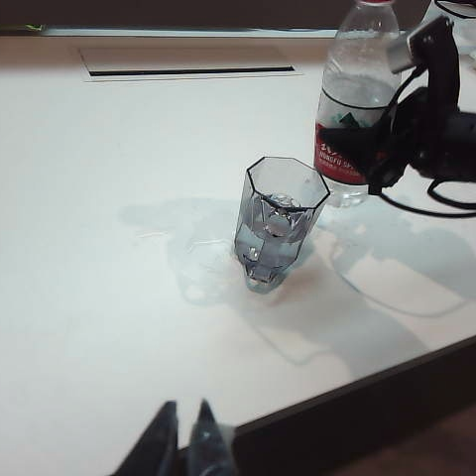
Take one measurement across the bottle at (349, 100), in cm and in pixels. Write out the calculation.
Physical span ≈ 5.9 cm
Edge pixels: (320, 96), (385, 106)
Span in the image = sqrt((385 - 320)^2 + (106 - 96)^2) = 66 px
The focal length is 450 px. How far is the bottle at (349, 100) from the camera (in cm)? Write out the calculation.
Distance = focal length * physical span / span in the image = 450 * 5.9 / 66 = 40.2 cm
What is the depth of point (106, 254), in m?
0.46
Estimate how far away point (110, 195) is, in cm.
51.8
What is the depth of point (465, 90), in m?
0.93
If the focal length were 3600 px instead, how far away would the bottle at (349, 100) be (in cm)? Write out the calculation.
Distance = focal length * physical span / span in the image = 3600 * 5.9 / 66 = 321.8 cm
